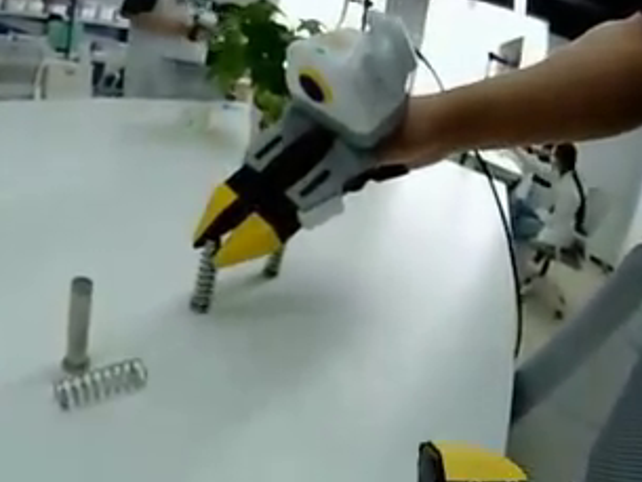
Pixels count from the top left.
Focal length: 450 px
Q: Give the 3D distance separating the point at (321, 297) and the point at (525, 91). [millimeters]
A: 249
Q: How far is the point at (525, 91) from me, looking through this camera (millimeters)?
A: 320
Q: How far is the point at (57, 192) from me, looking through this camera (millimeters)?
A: 442
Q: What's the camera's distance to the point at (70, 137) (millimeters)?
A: 683
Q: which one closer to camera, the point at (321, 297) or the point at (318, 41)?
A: point at (318, 41)
